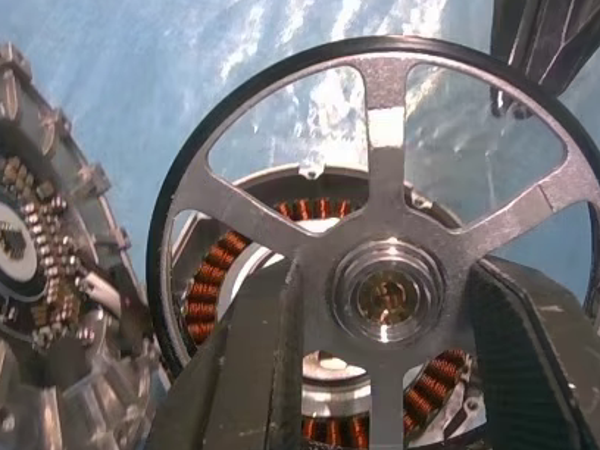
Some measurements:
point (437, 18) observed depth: 30 cm.
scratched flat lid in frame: Nope.
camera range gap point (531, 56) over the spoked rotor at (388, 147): 5 cm.
